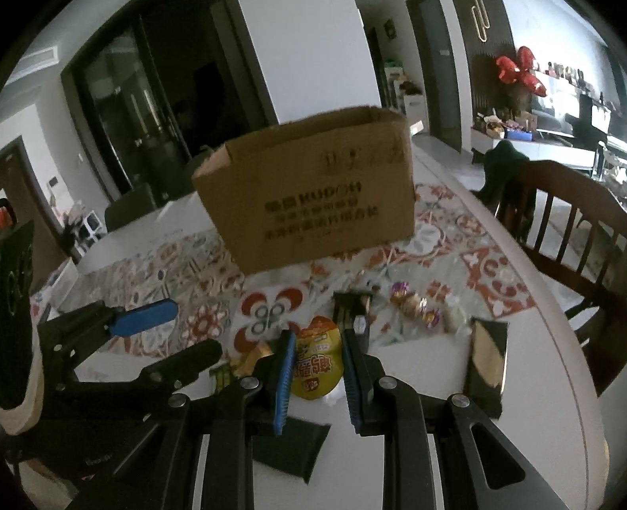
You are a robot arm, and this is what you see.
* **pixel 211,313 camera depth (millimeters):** 288
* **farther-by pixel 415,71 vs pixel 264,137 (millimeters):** 2199
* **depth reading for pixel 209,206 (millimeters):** 250
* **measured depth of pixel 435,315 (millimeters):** 195
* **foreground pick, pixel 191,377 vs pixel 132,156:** pixel 191,377
